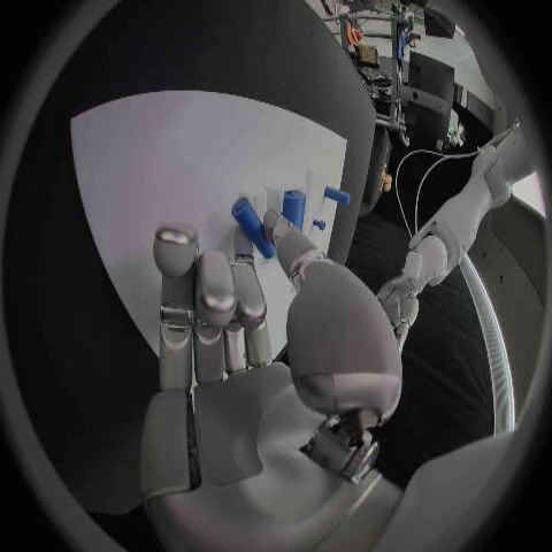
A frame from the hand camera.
Operator: Of the spot at pixel (363, 132) and the spot at pixel (280, 159), which one is farther from the camera?
Options: the spot at pixel (280, 159) | the spot at pixel (363, 132)
Robot: the spot at pixel (363, 132)
Operator: Distance, the spot at pixel (206, 191) to the spot at pixel (144, 206)?
Options: 15 inches | 7 inches | 4 inches | 2 inches
Robot: 2 inches
Operator: Camera-to-spot at pixel (144, 206) range? Round it.
Robot: 3 inches.
